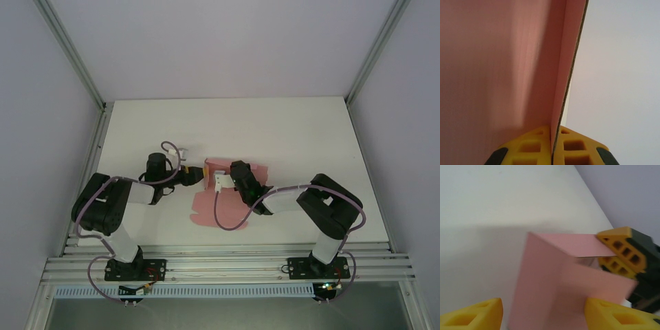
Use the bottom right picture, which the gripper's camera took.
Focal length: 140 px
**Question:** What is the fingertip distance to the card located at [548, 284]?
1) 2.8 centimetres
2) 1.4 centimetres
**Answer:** 2) 1.4 centimetres

